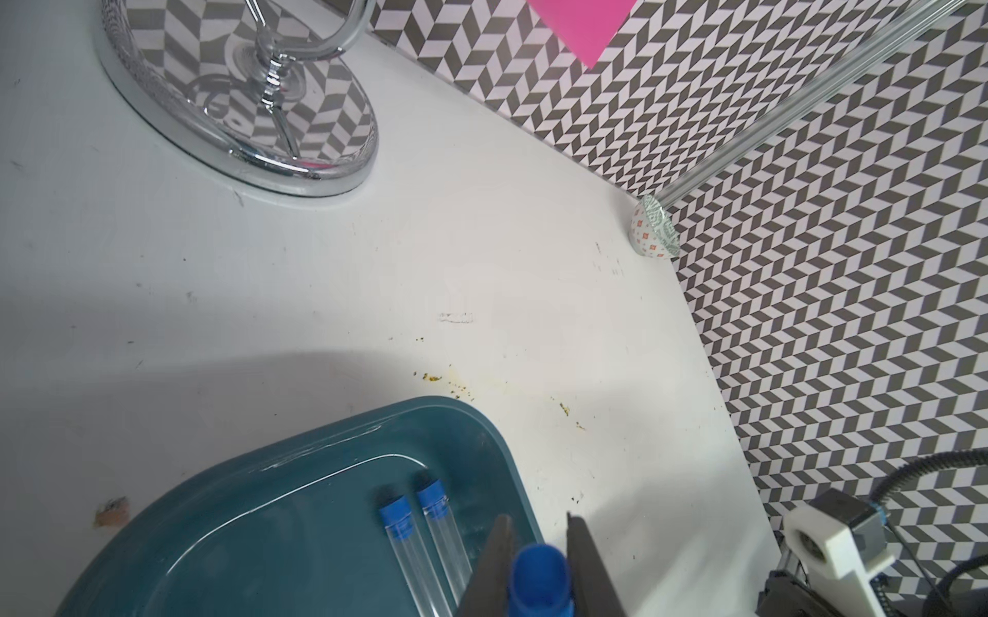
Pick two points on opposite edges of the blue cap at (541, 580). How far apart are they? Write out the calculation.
True span ≈ 1.3 cm
Edges: (509, 580), (570, 580)
Apparent span = 570 − 509 = 61 px
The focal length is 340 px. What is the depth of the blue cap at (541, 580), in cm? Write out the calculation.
Depth = focal length × true span / apparent span = 340 × 1.3 / 61 = 7.2 cm
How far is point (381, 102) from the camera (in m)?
0.340
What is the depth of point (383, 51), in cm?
37.3
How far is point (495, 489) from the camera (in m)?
0.220
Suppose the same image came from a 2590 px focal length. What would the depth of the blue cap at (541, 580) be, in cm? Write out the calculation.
Depth = focal length × true span / apparent span = 2590 × 1.3 / 61 = 55.2 cm
